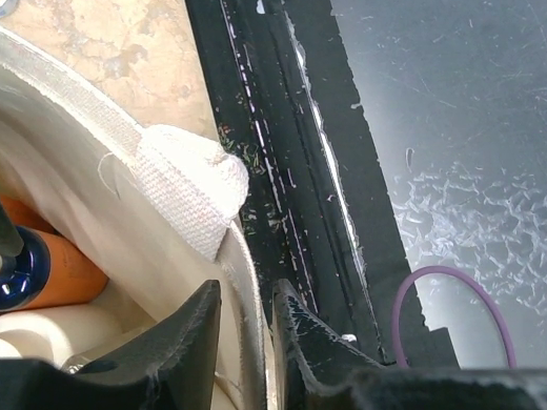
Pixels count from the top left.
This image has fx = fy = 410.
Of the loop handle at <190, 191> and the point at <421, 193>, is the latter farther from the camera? yes
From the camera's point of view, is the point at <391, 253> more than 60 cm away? no
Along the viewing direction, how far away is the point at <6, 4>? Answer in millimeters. ~424 mm
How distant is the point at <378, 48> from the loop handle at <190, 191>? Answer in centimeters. ~38.3 cm
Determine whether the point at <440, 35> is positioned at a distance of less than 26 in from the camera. yes
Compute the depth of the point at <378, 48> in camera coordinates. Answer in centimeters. ~44.1 cm
